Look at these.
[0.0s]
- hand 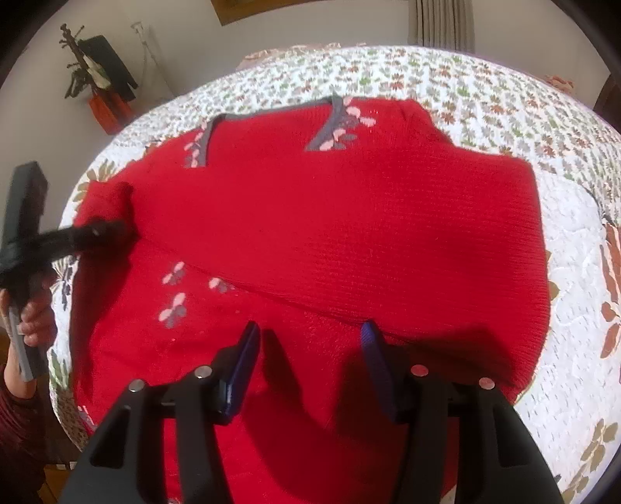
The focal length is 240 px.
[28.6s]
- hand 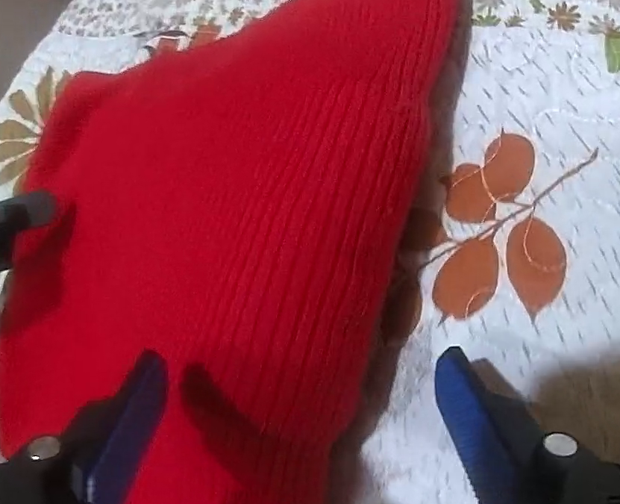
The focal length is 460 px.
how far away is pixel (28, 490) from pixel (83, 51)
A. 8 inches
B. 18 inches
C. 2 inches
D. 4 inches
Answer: B.
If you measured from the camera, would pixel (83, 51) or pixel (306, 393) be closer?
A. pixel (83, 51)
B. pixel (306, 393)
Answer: B.
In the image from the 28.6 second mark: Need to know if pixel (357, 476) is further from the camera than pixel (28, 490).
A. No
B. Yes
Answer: B.
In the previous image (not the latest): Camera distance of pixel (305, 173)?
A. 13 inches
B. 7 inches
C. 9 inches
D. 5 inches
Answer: B.
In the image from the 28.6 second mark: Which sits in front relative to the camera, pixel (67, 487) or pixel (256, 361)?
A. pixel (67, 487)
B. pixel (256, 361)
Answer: A.
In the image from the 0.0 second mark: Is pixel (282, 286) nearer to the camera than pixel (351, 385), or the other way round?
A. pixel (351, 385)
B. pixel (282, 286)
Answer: A.
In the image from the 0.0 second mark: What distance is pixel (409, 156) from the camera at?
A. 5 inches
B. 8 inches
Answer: A.
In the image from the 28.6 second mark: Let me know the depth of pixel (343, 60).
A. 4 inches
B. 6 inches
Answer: B.
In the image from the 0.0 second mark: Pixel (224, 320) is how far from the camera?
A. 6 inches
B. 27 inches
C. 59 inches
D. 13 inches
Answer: A.
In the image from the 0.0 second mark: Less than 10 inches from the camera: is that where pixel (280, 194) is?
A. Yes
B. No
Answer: A.
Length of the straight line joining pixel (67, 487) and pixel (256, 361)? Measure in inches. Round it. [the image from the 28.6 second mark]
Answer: 3 inches
